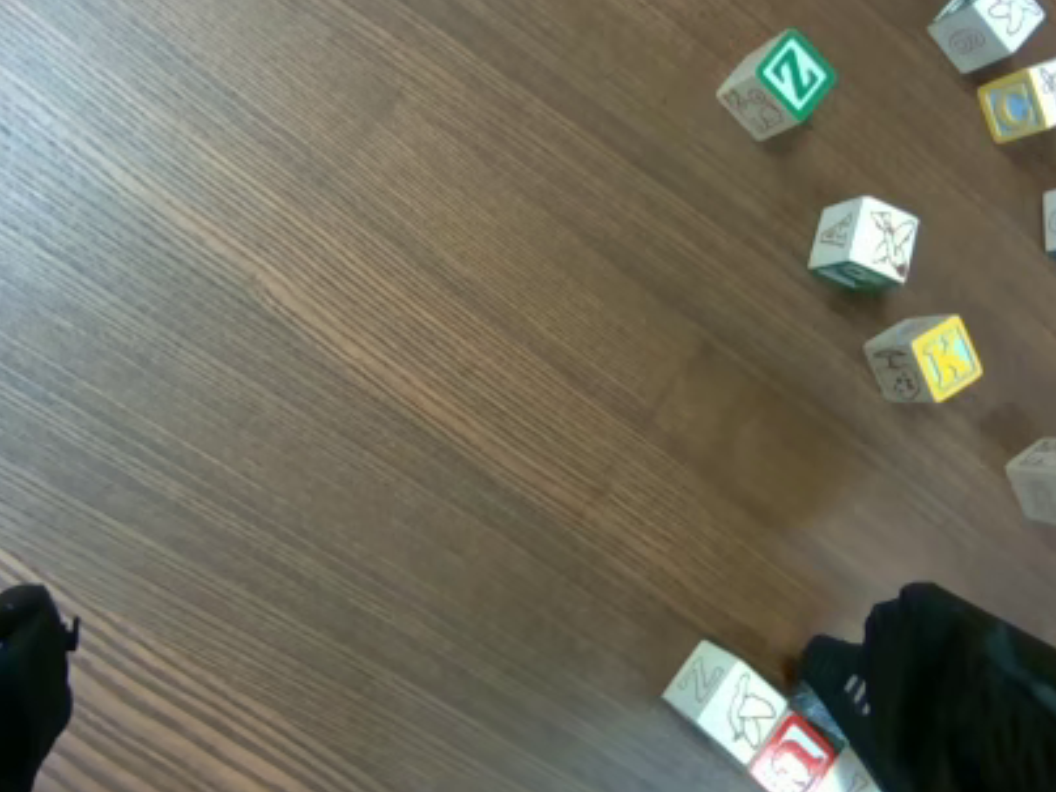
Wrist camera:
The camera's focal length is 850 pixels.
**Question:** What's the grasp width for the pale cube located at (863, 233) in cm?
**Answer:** around 3.8 cm

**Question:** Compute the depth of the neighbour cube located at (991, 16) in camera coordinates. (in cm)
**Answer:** around 38.5 cm

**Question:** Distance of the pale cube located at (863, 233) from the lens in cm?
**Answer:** around 35.8 cm

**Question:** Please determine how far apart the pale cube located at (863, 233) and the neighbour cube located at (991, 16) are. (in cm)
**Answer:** around 12.8 cm

